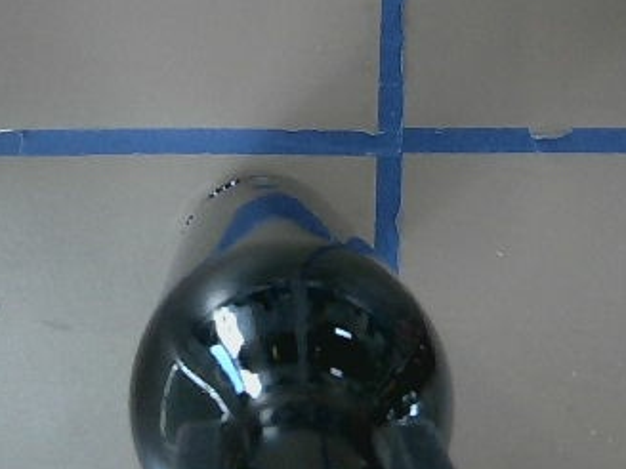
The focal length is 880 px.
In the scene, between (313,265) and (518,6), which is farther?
(518,6)

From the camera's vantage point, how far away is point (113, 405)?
1.172ft

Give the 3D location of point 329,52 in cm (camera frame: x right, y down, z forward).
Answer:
(0.6, -7.0, 33.6)

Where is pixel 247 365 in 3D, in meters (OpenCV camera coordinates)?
(-0.013, 0.026, 0.182)

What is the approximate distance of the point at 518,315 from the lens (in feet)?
1.192

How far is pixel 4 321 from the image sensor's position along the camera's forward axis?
1.137ft

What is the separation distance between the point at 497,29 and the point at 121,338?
19.1 cm

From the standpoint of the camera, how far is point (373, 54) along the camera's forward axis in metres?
0.338

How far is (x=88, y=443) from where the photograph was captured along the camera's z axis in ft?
1.179

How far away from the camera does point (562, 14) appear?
0.341 metres

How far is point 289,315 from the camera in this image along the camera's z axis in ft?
0.613

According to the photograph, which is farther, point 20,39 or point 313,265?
point 20,39

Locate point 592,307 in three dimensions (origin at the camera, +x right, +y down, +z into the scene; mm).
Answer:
(111, 29, 365)

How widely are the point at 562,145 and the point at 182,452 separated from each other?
0.245 meters

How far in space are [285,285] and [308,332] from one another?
1.3 cm

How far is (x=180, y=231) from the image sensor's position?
34.5 cm

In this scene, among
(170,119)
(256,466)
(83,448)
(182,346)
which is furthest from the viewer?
(83,448)

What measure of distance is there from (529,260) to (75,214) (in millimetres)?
180

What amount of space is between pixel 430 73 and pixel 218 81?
0.269 ft

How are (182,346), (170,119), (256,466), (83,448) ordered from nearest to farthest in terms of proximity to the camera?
(256,466) → (182,346) → (170,119) → (83,448)

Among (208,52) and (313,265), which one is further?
(208,52)

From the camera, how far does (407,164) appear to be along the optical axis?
347mm

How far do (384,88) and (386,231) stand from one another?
56 millimetres
